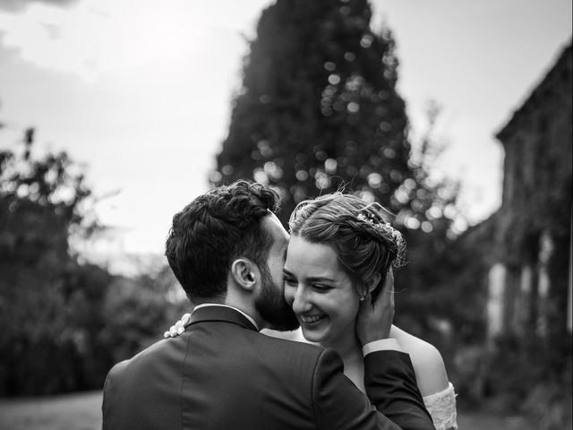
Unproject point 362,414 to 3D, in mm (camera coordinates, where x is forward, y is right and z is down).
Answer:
(2043, 234, 615)

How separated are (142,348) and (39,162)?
8518 millimetres

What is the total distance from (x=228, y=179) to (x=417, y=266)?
4120 millimetres

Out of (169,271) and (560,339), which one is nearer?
(560,339)

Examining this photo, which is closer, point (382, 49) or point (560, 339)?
point (560, 339)

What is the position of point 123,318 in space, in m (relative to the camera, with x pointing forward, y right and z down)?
(15.97, -3.95, 2.50)

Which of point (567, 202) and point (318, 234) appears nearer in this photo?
point (318, 234)

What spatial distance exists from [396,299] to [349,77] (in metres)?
4.65

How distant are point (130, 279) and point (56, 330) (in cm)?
644

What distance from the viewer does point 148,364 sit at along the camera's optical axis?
7.37ft

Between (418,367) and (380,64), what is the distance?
1117 cm

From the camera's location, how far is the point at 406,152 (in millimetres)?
12414

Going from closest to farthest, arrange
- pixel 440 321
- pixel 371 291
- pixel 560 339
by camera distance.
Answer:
pixel 371 291 < pixel 560 339 < pixel 440 321

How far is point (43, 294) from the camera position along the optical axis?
288 inches

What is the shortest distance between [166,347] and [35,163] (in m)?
5.00

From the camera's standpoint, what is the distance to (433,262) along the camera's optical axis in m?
12.4

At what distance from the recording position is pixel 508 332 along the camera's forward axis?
47.6 ft

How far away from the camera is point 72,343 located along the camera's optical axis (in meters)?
14.0

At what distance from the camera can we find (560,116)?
41.4ft

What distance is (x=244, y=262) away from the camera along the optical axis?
2.34 meters

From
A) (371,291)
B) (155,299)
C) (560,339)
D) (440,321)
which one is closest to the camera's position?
(371,291)

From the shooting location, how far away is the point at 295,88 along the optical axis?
1343cm

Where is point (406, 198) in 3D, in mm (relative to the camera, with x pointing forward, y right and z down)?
(12094, 2202, -303)
